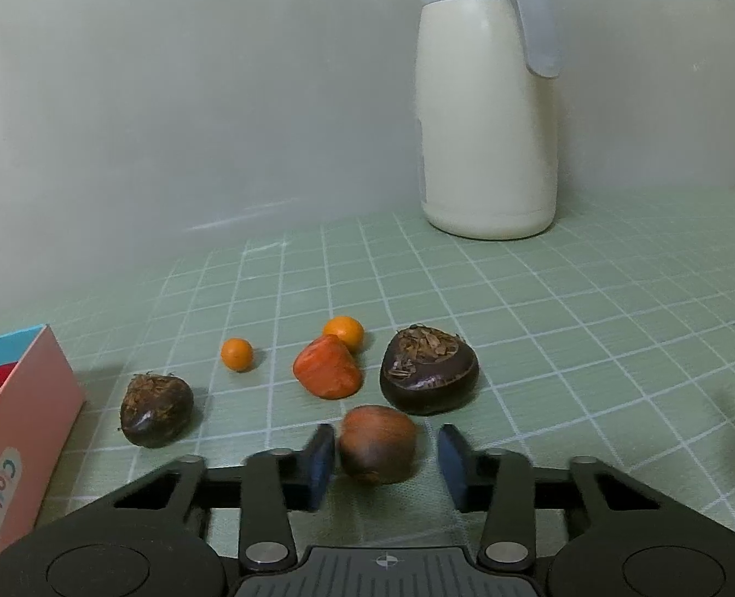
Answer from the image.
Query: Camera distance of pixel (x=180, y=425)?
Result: 18 cm
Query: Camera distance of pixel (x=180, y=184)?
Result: 41 cm
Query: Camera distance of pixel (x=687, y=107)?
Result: 40 cm
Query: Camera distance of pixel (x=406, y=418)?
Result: 15 cm
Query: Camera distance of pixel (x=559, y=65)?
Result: 22 cm
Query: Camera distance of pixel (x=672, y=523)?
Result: 5 cm
